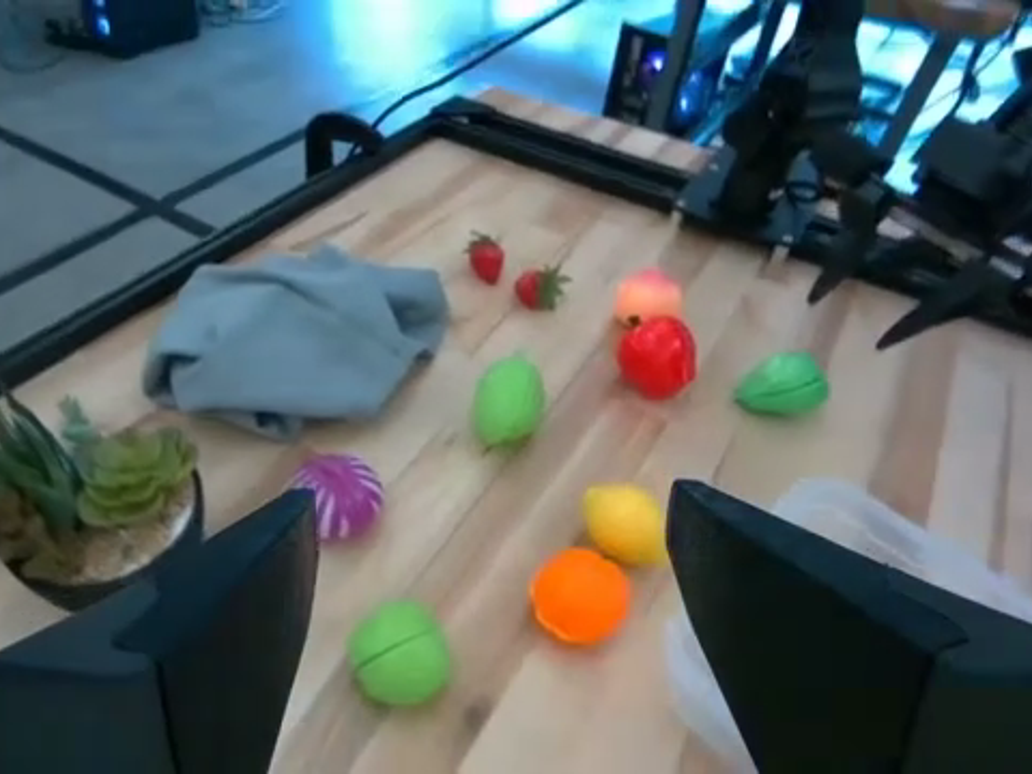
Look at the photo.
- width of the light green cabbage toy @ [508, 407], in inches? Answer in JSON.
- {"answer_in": 1.9}
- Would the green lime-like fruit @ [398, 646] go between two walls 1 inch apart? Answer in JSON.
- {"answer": false}
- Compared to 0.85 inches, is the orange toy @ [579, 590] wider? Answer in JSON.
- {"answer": true}
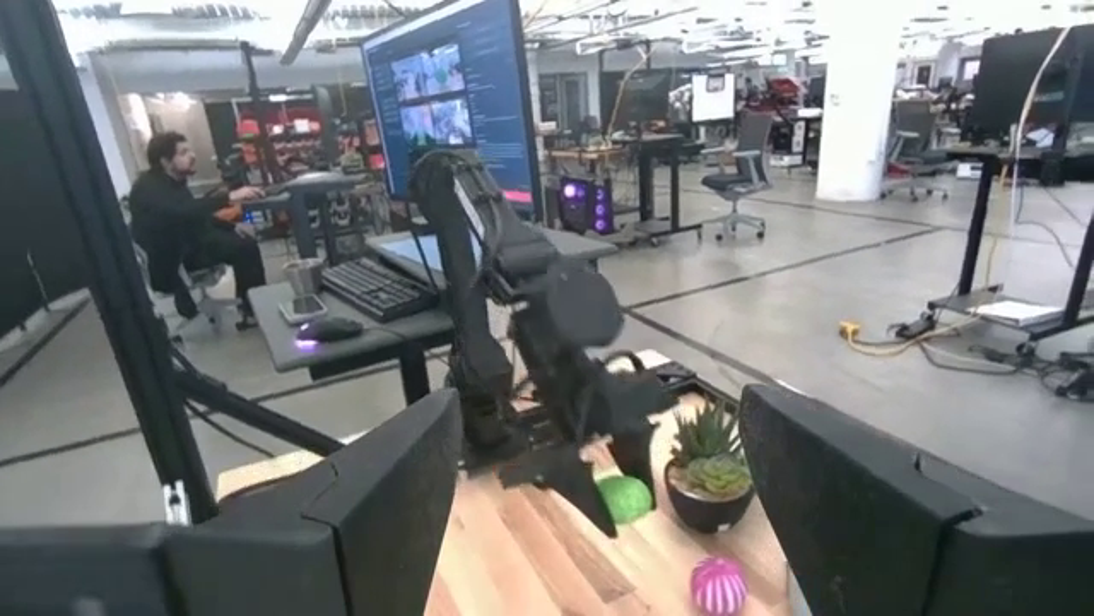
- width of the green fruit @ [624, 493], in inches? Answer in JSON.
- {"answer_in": 1.5}
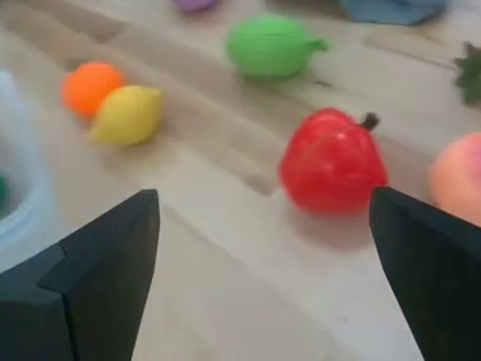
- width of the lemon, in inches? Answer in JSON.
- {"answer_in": 1.8}
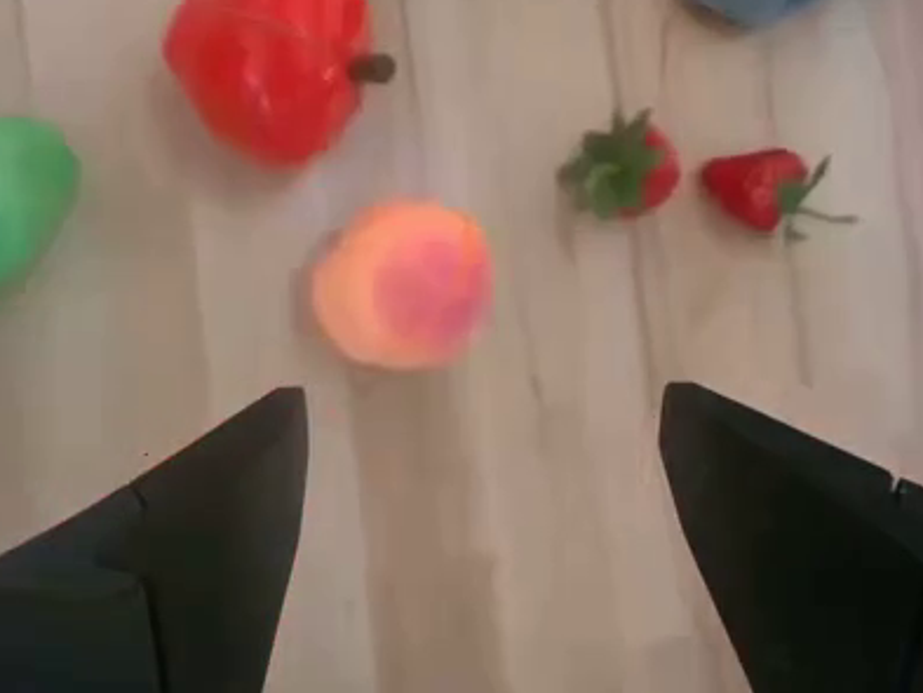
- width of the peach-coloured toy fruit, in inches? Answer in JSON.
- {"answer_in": 2.1}
